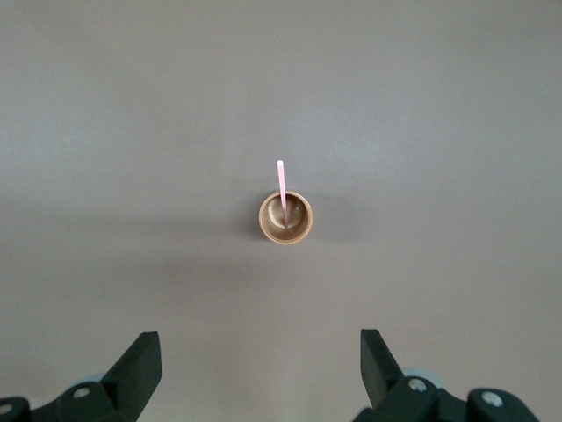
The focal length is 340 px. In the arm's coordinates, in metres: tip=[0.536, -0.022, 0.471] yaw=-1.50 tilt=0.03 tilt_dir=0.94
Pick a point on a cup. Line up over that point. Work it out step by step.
Cup: pixel (293, 233)
Spot straight below the gripper: (281, 222)
Offset right in the image ≈ 0.020 m
Offset up in the image ≈ -0.010 m
Image right, in the arm's axes = (cos(yaw), sin(yaw)) = (cos(-1.50), sin(-1.50)) = (0.071, -0.997)
Image up, in the arm's axes = (-sin(yaw), cos(yaw)) = (0.997, 0.071)
Move = offset right × image right + offset up × image up = 0.020 × (0.071, -0.997) + (-0.010) × (0.997, 0.071) = (-0.009, -0.021) m
Target = tip + move = (0.536, -0.022) + (-0.009, -0.021) = (0.527, -0.043) m
Distance to move = √((-0.009)² + (-0.021)²) = 0.023 m
Lined up to begin with (within 0.02 m)? 0.023 ≥ 0.02, so no
